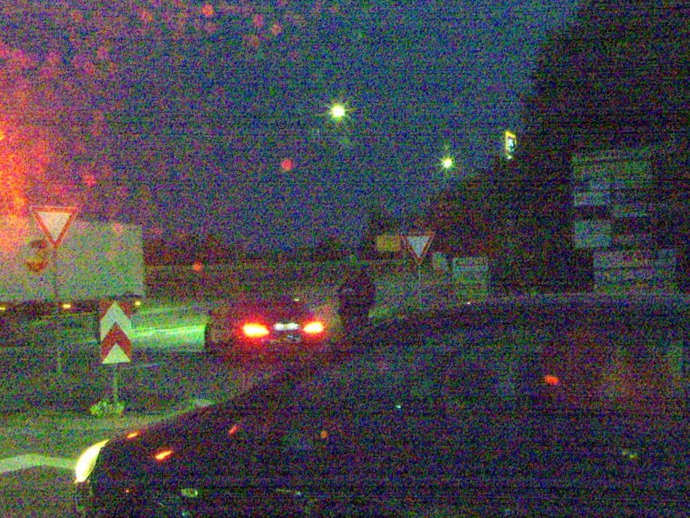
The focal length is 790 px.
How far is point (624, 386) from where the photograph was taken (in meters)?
2.51

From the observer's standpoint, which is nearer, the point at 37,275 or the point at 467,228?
the point at 37,275

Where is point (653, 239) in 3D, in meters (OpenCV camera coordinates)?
(9.61, -0.57, 24.36)

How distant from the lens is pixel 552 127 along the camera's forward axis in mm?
26643

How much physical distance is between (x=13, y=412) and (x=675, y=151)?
2079 cm

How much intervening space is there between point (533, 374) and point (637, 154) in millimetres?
24073

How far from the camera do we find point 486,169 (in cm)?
2750

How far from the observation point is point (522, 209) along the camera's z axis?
2795cm

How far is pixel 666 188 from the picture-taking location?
85.4ft

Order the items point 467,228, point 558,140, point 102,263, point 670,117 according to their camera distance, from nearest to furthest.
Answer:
1. point 670,117
2. point 558,140
3. point 102,263
4. point 467,228

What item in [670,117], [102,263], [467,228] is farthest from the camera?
[467,228]

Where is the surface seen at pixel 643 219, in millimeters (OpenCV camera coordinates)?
(9959, -1262, 26138)

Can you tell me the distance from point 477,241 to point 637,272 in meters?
29.7

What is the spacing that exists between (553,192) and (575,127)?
3.57 m

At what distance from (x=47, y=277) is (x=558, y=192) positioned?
17.8m

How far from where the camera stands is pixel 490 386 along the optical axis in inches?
109

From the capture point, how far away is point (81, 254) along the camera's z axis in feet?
96.1

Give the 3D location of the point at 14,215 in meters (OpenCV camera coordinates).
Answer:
(-11.13, -1.40, 26.72)

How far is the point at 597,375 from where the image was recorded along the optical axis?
2314 millimetres

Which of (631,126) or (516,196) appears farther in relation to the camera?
(516,196)

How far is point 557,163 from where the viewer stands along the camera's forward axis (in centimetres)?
2566

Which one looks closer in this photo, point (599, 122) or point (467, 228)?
point (599, 122)

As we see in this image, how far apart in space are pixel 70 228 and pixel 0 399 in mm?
3606
